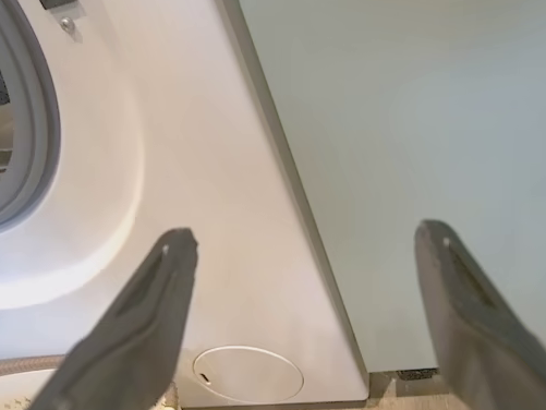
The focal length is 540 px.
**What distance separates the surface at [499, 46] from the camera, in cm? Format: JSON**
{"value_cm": 28.2}

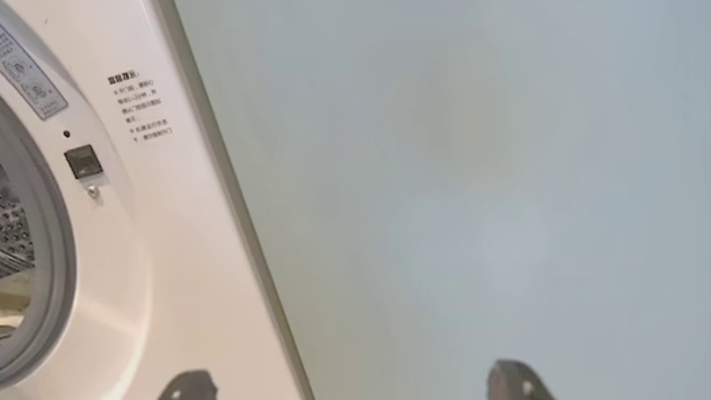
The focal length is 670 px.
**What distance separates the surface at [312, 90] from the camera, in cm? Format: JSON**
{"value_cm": 46.2}

